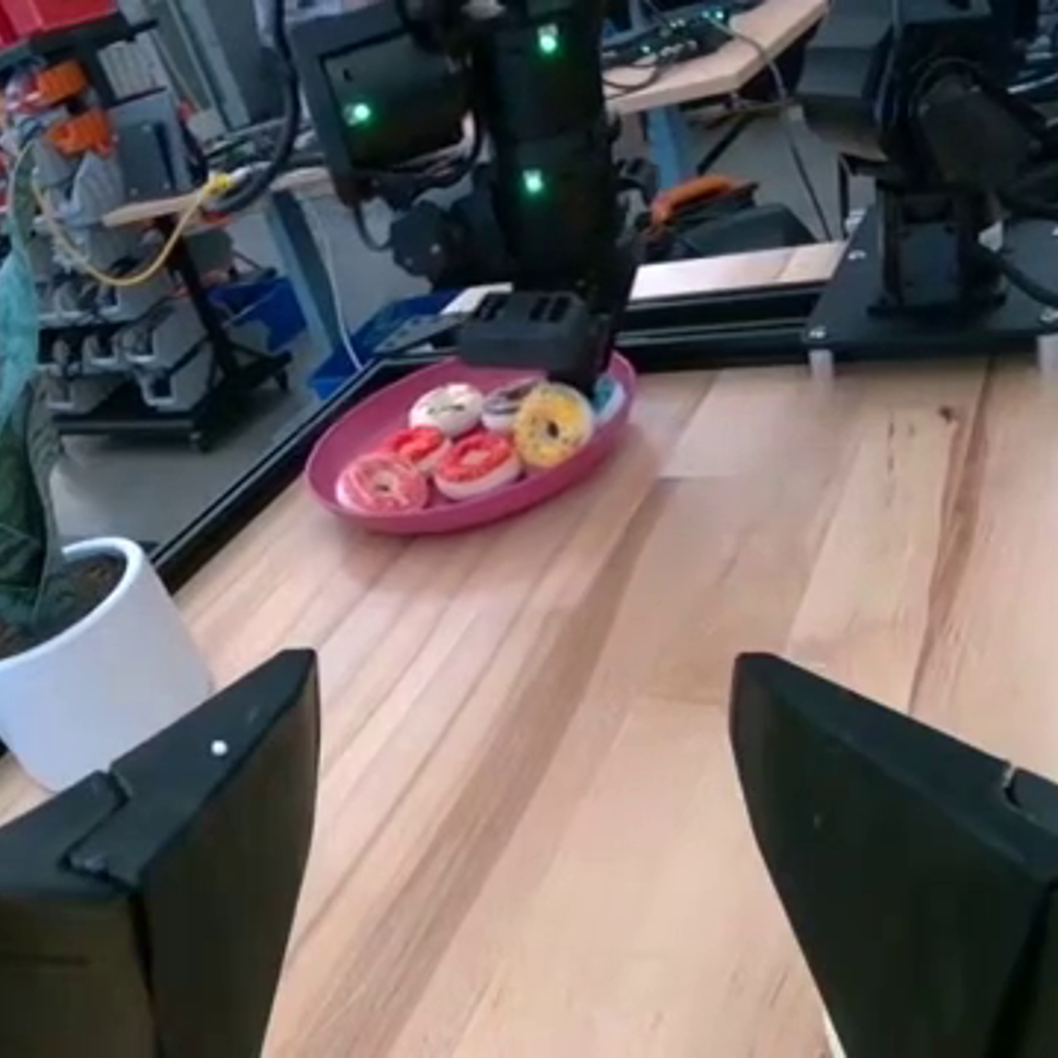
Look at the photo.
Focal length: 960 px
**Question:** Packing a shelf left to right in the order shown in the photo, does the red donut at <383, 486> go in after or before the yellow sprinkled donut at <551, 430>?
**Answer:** before

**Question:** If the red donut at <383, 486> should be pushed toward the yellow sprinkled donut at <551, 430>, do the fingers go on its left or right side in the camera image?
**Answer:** left

